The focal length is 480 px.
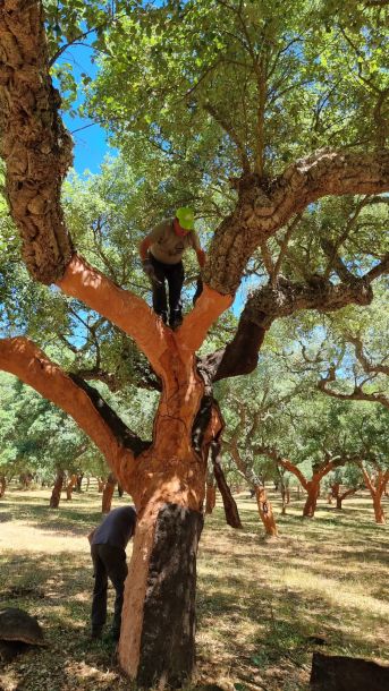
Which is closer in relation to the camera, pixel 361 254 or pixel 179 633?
pixel 179 633

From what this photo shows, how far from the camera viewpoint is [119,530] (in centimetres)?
525

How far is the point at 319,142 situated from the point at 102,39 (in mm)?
3817

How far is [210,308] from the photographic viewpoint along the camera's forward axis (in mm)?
4746

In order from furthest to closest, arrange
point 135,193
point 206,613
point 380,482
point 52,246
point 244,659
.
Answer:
point 380,482
point 135,193
point 206,613
point 244,659
point 52,246

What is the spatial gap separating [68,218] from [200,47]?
5.00m

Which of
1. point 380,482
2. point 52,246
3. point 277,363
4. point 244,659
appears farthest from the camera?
point 380,482

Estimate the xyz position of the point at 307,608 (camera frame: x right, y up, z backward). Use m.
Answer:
(1.61, -3.74, -6.83)

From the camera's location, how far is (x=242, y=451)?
21.5m

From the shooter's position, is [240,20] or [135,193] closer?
[240,20]

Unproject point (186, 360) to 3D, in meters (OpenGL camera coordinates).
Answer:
(-0.08, -0.16, -5.00)

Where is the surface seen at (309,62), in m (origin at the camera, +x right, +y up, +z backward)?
(1.65, 4.06, -6.91)

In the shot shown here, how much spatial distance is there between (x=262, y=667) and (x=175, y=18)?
6006mm

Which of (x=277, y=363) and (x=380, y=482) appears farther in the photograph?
(x=380, y=482)

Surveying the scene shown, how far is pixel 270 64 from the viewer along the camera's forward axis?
7.03 meters

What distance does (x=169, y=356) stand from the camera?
4926 mm

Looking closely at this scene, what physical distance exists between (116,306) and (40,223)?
3.65 ft

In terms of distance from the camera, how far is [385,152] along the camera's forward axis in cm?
388

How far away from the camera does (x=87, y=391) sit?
543 cm

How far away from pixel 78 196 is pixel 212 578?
785 centimetres

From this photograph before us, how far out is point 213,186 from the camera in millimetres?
8453

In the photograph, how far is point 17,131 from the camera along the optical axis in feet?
10.2

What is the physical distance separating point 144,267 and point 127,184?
5913 millimetres
